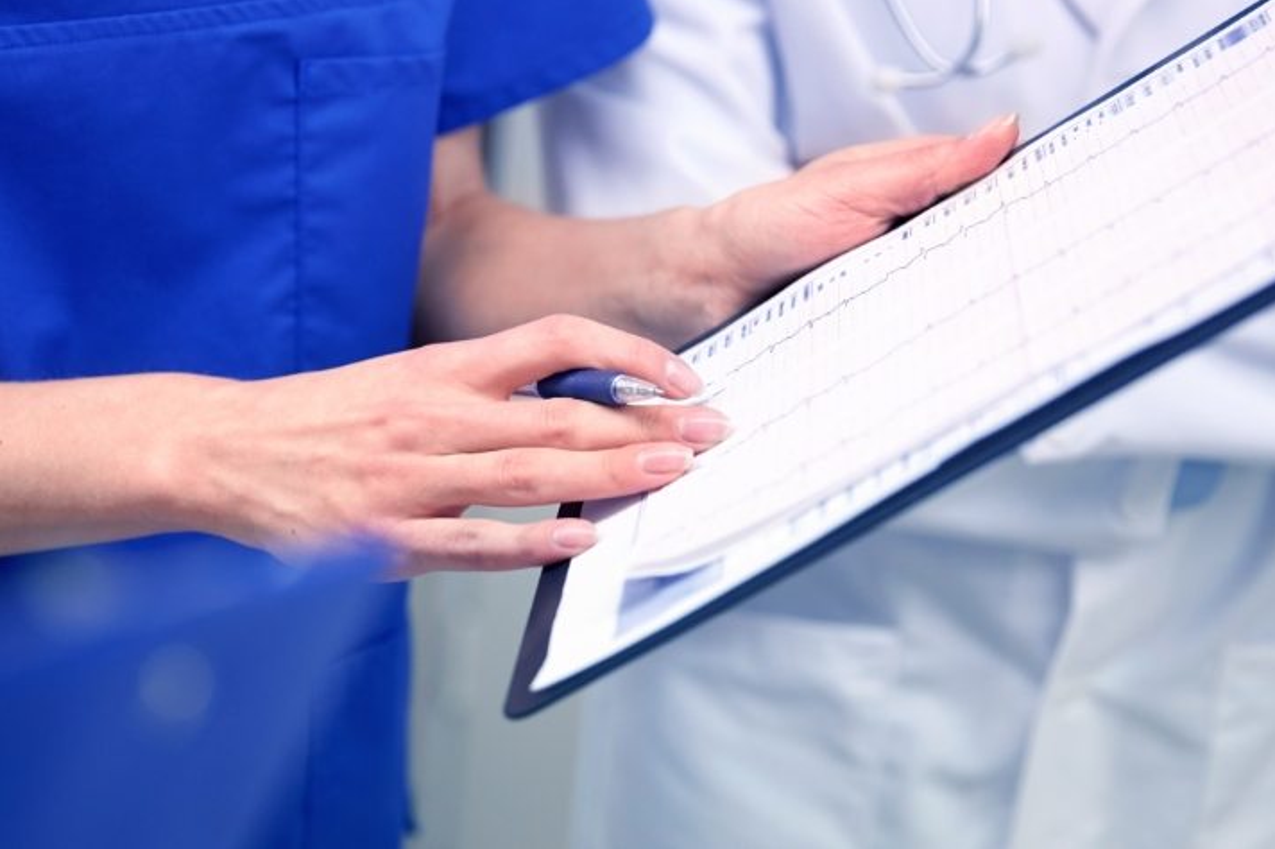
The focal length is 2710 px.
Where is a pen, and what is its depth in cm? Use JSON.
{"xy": [598, 387], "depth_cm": 90.2}
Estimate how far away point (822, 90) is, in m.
1.15
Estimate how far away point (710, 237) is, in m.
1.07
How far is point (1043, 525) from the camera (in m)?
1.13
